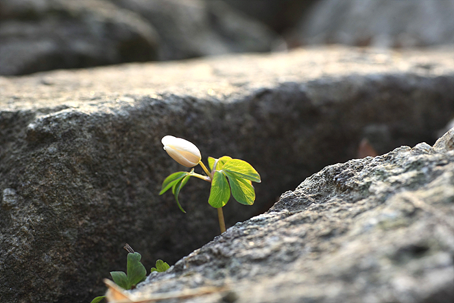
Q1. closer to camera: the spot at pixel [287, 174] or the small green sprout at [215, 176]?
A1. From the camera's viewpoint, the closer of the spot at pixel [287, 174] and the small green sprout at [215, 176] is the small green sprout at [215, 176].

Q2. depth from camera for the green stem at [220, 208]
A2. The camera is separated from the green stem at [220, 208] by 19.9 cm.

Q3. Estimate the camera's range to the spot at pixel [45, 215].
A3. From the lens, the spot at pixel [45, 215] is about 19.2 cm away.

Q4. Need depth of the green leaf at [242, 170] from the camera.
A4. The green leaf at [242, 170] lies at roughly 19.4 cm from the camera.

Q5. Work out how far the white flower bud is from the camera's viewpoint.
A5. In this image, the depth of the white flower bud is roughly 19.0 cm.

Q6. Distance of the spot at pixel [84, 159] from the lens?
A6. The camera is separated from the spot at pixel [84, 159] by 20.0 cm.

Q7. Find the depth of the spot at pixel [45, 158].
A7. The spot at pixel [45, 158] appears at a camera distance of 19.7 cm.

